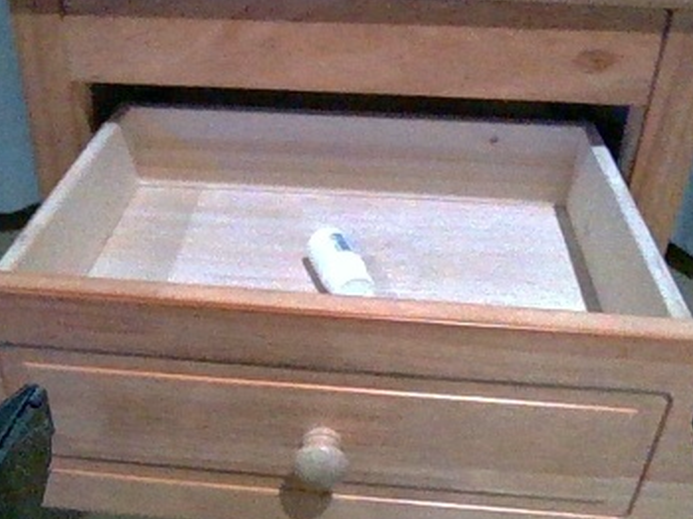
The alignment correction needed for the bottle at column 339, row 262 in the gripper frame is 0.4 inches to the right and 6.5 inches down.
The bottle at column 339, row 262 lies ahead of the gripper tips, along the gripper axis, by 12.0 inches.
